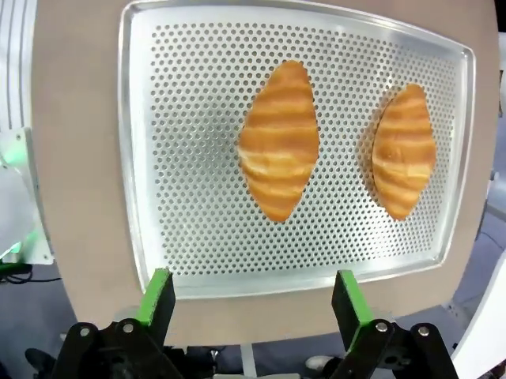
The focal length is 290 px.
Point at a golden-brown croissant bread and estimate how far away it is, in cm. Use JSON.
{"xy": [278, 138], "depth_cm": 22.6}
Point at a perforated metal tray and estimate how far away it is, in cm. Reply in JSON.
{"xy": [198, 59], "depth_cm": 23.9}
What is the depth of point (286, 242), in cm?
30.7
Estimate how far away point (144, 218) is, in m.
0.28
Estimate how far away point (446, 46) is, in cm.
25.8
